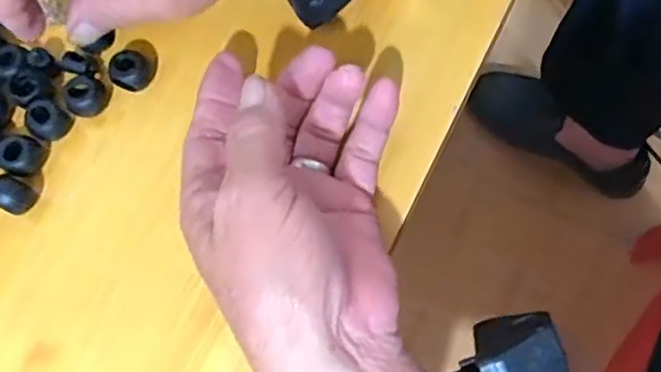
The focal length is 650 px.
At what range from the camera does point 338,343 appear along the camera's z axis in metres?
0.205

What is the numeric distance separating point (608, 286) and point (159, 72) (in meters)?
0.568

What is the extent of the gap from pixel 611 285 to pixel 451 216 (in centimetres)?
19.3

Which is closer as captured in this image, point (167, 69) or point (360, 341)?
point (360, 341)

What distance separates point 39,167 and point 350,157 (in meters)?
0.135

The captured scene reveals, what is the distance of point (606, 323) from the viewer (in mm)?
681

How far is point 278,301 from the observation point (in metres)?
0.200

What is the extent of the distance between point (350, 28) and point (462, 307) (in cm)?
50.1

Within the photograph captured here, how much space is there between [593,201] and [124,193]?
58.8 centimetres

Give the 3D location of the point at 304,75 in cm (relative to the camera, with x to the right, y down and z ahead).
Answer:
(-0.9, -4.2, 26.1)

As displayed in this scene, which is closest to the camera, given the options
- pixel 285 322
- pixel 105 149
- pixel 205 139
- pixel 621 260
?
pixel 285 322

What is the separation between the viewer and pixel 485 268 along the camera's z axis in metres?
0.721

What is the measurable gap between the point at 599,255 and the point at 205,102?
57.2 centimetres

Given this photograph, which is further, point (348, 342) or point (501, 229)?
point (501, 229)

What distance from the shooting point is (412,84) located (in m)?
0.301

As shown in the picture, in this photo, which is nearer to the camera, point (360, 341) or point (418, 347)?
point (360, 341)

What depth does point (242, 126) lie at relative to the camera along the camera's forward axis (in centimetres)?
22.6

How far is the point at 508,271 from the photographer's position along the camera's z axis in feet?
2.353

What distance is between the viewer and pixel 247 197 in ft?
0.676

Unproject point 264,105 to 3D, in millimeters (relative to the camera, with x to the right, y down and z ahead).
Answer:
(-22, -27, 234)

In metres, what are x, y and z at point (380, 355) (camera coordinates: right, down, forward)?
(0.017, 0.057, 0.212)

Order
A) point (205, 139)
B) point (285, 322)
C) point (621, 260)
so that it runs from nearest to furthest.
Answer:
point (285, 322), point (205, 139), point (621, 260)

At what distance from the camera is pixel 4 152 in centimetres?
28.6
